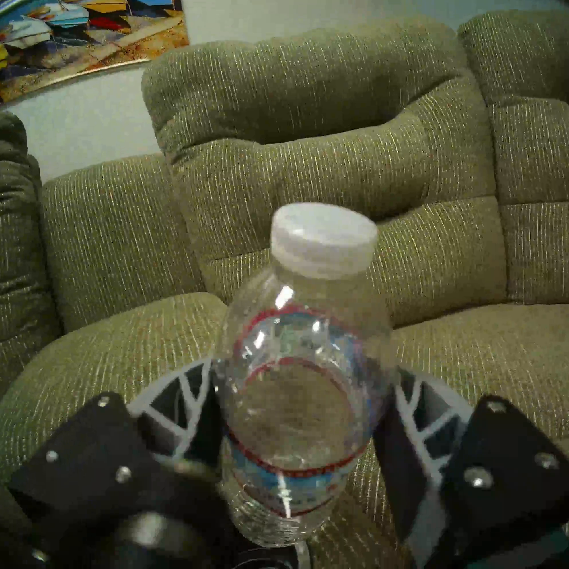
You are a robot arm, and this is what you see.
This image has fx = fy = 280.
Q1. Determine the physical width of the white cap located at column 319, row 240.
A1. 2.8 centimeters

